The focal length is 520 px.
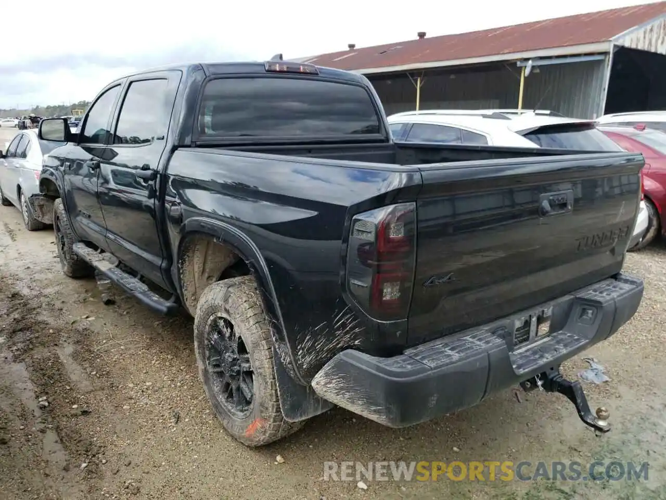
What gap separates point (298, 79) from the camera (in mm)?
3777

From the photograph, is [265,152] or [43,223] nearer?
[265,152]

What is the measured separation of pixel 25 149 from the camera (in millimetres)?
8195

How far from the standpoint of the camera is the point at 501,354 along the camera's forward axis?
220 cm

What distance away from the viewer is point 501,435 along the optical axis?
10.00ft

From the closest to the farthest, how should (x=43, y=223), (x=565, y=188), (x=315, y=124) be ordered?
(x=565, y=188), (x=315, y=124), (x=43, y=223)

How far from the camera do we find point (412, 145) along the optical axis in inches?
162

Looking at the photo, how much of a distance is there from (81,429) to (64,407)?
0.32m

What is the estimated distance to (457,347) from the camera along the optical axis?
7.11 feet

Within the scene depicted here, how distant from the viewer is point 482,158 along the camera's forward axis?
3695 mm

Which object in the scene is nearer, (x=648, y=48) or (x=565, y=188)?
(x=565, y=188)

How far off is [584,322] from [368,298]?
139 cm

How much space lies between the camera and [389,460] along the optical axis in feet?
9.29

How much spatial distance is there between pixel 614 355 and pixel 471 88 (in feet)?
50.9

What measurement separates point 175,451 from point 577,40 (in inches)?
519

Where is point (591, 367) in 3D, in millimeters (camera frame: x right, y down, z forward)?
(1890, 861, 3812)

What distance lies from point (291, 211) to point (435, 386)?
0.94 meters

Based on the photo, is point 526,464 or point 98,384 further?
point 98,384

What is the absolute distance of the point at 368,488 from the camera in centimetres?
263

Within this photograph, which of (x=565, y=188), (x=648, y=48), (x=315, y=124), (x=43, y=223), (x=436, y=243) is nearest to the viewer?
(x=436, y=243)

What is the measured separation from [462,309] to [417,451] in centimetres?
110

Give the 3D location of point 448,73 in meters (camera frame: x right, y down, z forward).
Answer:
(4.02, -6.15, 18.22)

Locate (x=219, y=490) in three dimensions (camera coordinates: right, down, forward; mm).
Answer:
(-564, 1190, 2588)
